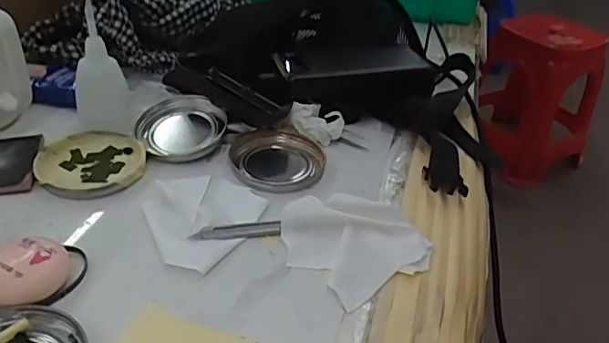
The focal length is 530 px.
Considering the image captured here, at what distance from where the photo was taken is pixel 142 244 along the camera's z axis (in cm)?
35.0

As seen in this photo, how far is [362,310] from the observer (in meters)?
0.323

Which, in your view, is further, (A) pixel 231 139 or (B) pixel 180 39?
(B) pixel 180 39

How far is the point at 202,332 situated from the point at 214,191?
12.6cm

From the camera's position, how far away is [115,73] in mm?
442

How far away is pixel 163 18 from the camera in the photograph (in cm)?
54.9

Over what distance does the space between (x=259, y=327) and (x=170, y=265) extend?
0.073 m

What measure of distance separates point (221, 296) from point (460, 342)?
0.473 ft

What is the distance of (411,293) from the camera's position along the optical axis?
33.1cm

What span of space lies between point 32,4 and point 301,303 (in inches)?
17.82

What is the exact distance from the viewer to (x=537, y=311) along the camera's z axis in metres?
1.758

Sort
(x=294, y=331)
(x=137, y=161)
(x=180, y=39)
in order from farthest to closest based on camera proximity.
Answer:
(x=180, y=39) → (x=137, y=161) → (x=294, y=331)

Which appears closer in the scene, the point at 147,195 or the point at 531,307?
the point at 147,195

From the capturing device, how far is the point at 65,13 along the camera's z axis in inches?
22.43

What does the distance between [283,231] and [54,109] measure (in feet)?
0.826

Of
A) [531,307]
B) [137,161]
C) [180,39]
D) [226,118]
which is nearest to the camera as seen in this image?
[137,161]

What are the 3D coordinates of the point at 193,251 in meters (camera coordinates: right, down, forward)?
(-0.073, 0.052, 0.346)

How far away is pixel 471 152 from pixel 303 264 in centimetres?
20.7

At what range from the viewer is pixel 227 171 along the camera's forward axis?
42.1 cm

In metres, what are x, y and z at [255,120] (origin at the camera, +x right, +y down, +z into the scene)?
(-0.043, -0.045, 0.463)

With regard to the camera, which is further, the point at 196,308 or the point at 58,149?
the point at 58,149

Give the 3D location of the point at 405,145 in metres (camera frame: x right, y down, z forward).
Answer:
(0.092, -0.024, 0.483)

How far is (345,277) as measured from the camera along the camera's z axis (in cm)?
33.8
